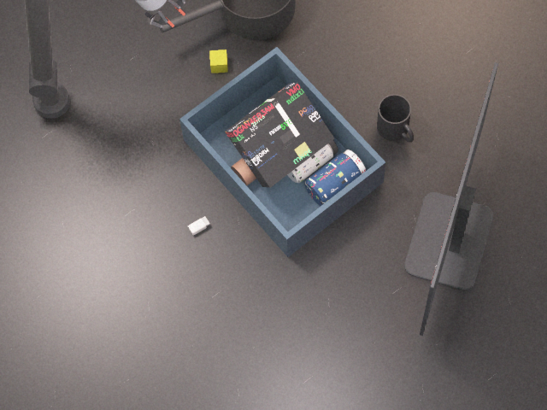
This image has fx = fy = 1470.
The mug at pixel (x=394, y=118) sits three hundred sixty-one centimetres from the camera.
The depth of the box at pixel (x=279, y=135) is three hundred forty-two centimetres.
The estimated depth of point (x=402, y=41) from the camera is three hundred sixty-nine centimetres.
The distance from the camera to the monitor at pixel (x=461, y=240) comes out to three hundred thirty-eight centimetres.
